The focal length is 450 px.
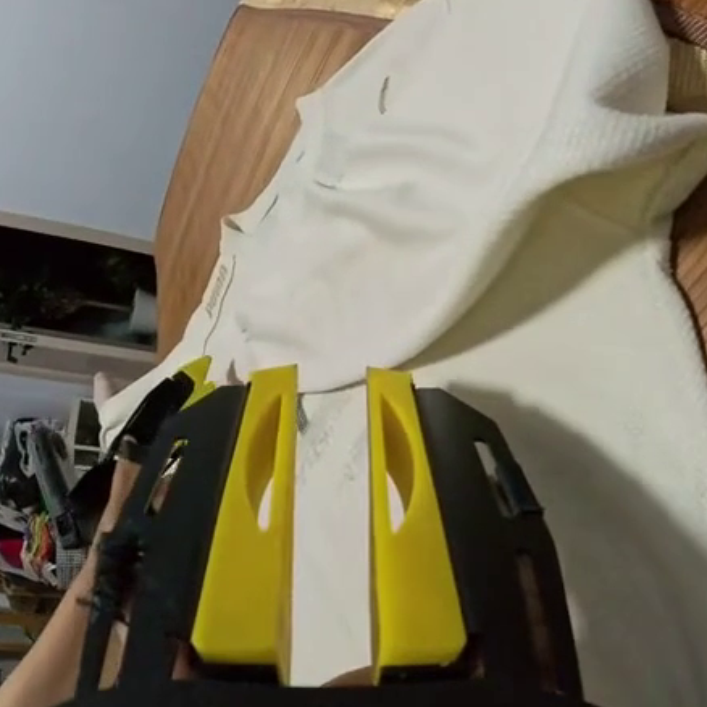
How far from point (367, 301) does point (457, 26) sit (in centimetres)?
20.7

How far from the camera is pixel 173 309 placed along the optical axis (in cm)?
101.4

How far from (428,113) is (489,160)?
82 millimetres

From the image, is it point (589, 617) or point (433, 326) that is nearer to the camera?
point (589, 617)

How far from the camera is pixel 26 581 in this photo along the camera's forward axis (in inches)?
123.33

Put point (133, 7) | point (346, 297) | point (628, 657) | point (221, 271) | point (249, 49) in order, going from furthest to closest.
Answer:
point (133, 7) > point (249, 49) > point (221, 271) > point (346, 297) > point (628, 657)

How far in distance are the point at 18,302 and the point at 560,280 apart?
3848mm

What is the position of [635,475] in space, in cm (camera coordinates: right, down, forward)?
(10.6, 4.3, 14.6)

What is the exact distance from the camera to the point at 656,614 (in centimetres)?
12.4

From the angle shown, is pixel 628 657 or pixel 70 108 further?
pixel 70 108

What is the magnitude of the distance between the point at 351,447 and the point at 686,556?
22.6cm

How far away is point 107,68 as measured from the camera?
5.015ft

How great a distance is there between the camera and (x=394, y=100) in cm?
32.5

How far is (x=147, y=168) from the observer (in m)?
1.926

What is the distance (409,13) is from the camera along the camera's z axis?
0.321m

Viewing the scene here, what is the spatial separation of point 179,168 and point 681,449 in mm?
1495

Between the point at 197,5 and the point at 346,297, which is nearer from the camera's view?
the point at 346,297

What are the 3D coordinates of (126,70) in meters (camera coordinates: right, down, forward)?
(-0.938, -1.217, 1.561)

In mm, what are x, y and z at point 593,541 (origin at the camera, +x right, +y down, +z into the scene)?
(95, 72, 153)

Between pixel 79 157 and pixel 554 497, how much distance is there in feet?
7.608

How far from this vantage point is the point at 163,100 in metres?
1.714

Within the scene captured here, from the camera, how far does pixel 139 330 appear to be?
11.914 feet

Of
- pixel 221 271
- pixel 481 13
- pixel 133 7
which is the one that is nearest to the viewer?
pixel 481 13
